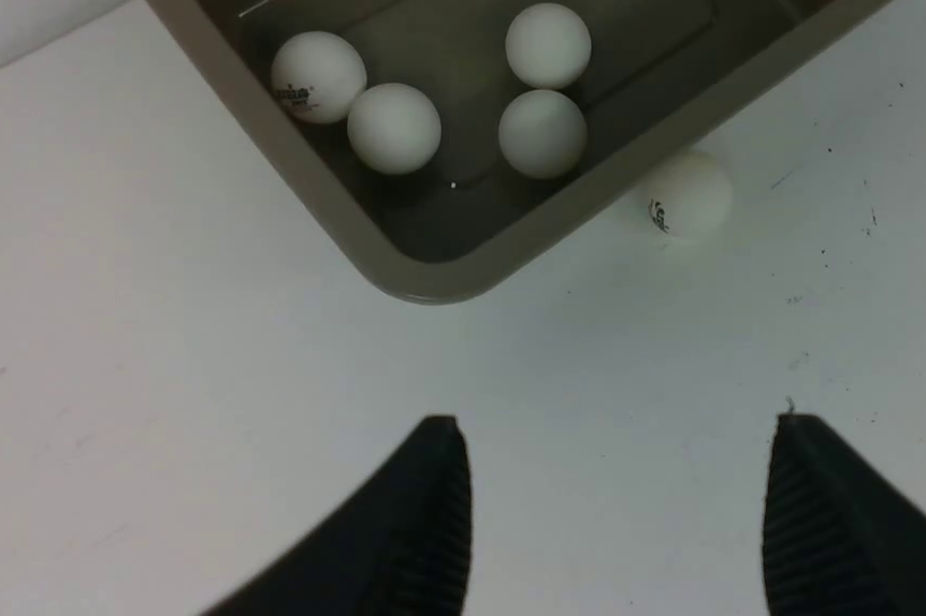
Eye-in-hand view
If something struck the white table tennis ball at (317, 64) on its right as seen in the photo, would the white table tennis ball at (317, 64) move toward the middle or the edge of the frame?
the edge
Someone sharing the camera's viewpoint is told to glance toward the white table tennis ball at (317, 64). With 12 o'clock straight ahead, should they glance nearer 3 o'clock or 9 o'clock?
9 o'clock
